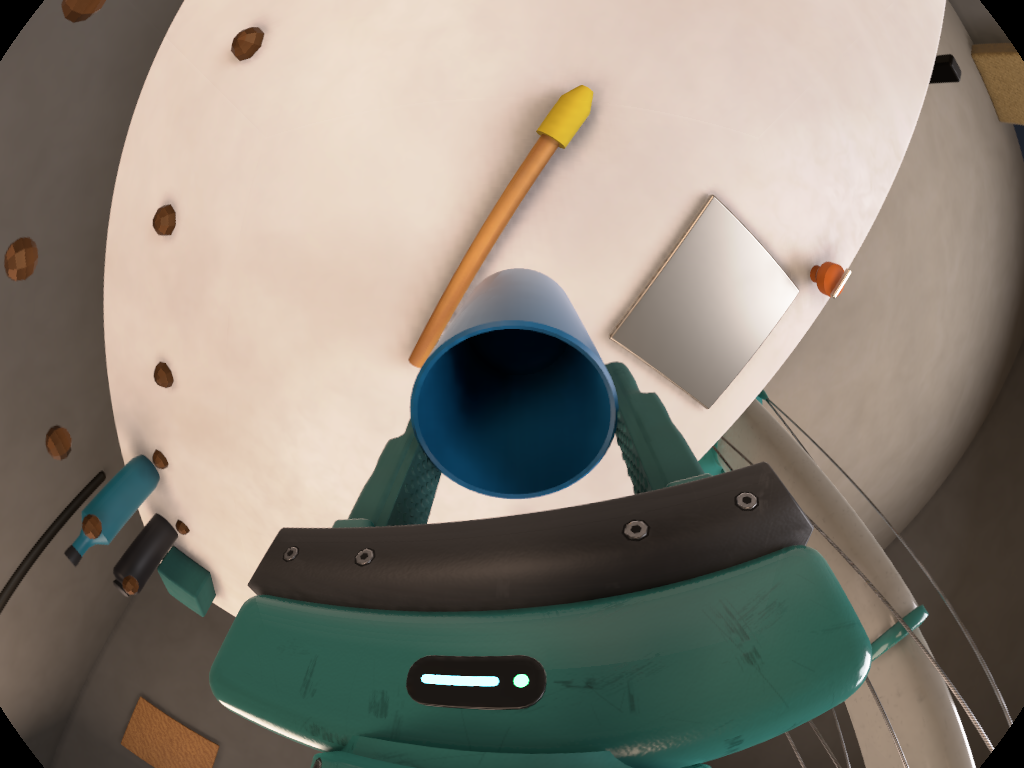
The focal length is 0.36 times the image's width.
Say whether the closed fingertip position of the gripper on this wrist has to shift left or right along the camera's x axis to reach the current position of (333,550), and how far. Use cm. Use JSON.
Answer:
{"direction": "left", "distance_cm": 4.2}

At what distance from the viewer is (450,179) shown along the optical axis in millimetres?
256

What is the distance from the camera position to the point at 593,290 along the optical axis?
0.296 metres

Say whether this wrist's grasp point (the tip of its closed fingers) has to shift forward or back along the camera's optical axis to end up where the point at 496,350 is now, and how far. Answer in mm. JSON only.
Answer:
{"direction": "forward", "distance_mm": 61}

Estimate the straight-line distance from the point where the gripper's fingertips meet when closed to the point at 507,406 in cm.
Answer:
3.5

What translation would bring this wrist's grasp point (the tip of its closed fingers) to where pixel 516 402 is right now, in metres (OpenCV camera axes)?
(-0.002, 0.003, 0.039)

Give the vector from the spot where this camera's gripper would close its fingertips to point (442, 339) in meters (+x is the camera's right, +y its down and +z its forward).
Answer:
(-0.027, -0.021, -0.039)

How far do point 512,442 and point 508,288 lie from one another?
6.6 centimetres

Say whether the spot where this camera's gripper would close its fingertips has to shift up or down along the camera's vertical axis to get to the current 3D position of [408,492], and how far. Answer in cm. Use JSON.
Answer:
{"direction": "down", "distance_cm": 2.6}

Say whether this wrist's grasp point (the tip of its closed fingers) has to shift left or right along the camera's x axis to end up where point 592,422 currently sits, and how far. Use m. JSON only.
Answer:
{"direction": "right", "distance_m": 0.026}

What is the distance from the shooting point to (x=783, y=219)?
251mm

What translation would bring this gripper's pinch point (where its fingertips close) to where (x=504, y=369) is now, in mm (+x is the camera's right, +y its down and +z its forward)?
(-9, -16, 66)

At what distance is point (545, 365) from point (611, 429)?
0.105m

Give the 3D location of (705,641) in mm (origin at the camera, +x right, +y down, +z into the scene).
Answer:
(25, 33, 34)

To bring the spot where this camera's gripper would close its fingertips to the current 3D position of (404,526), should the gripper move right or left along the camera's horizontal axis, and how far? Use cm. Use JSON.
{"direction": "left", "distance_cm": 2.6}

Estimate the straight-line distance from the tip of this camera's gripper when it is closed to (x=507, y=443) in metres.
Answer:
0.021

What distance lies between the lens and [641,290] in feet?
0.963

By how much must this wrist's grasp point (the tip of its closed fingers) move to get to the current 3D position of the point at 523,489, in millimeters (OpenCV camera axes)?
(0, 32, -20)

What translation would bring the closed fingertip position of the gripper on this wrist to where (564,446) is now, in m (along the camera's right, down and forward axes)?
(0.017, 0.018, -0.008)

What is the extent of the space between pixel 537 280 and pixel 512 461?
8.5cm
